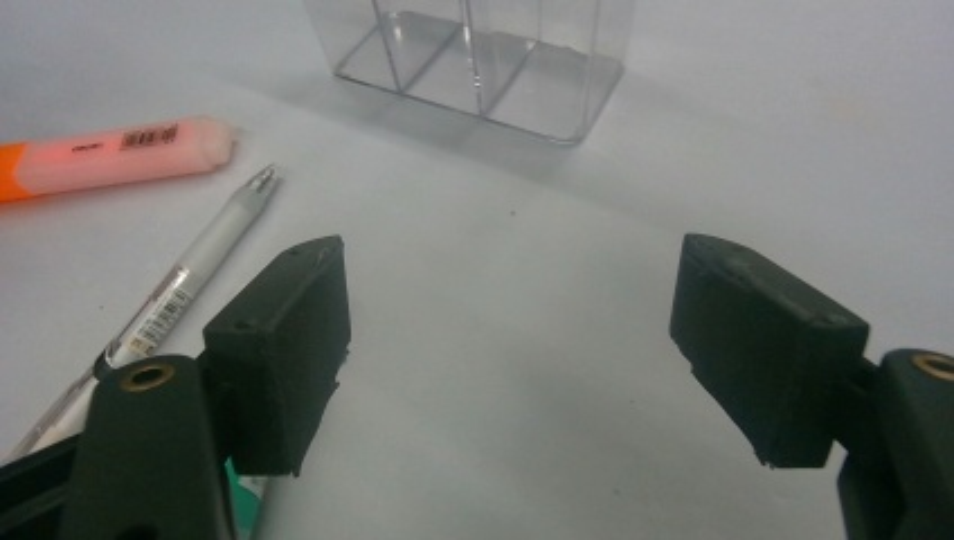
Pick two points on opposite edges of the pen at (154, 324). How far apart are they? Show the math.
Real size ≈ 1.2 cm
Endpoints: (138, 311), (166, 334)
Size in pixels = sqrt((166 - 138)^2 + (334 - 311)^2) = 36 px
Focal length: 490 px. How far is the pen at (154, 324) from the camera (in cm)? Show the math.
Distance = focal length * real size / size in pixels = 490 * 1.2 / 36 = 16.3 cm
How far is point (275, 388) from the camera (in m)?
0.069
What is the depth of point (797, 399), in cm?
7.2
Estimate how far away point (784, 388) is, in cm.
7.3
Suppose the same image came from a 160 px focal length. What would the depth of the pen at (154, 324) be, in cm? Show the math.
Distance = focal length * real size / size in pixels = 160 * 1.2 / 36 = 5.3 cm
